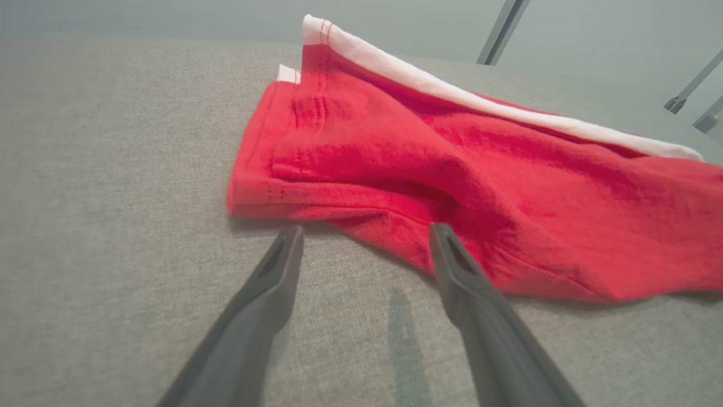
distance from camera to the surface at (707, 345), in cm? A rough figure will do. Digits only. 16
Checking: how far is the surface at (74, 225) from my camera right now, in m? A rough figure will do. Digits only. 0.12
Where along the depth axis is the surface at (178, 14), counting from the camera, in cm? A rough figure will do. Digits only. 48
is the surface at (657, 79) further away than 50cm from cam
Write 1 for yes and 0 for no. 1
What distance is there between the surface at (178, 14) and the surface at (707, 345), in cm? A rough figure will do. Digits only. 68
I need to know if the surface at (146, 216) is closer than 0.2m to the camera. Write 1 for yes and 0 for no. 1
